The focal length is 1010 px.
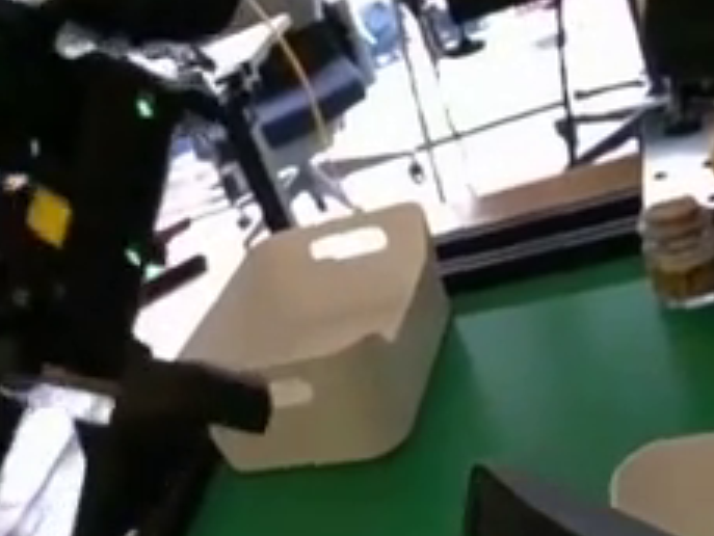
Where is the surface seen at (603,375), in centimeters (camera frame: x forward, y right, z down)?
(61.4, 13.5, 6.2)

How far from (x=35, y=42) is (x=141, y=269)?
9.7 centimetres

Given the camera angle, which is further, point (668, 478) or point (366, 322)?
point (366, 322)

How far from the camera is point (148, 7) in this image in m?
0.387

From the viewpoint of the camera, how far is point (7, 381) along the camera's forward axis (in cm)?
39.3

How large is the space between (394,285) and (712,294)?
0.200 meters

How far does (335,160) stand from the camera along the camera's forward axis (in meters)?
3.068

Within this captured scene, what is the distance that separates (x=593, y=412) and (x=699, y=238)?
124 mm

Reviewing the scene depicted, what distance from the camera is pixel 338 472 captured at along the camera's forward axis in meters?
0.615

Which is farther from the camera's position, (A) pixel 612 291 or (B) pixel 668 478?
(A) pixel 612 291

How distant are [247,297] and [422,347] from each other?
0.136 metres

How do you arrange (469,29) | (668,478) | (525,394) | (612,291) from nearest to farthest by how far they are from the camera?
(668,478) < (525,394) < (612,291) < (469,29)

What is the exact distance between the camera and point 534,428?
1.940 feet

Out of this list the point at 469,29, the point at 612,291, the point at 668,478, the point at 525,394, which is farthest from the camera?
the point at 469,29

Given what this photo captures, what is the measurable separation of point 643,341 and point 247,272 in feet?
0.881

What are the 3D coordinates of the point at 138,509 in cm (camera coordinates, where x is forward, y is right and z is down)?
(37.6, -8.3, 9.3)

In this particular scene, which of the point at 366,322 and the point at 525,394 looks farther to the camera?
the point at 366,322

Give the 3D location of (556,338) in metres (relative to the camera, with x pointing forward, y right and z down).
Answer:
(0.667, 0.119, 0.045)

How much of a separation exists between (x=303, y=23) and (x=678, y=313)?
255.4 cm

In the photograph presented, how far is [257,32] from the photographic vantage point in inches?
106.31

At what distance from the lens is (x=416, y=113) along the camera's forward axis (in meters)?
3.135

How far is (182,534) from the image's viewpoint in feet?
1.994

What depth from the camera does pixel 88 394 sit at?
1.263 feet
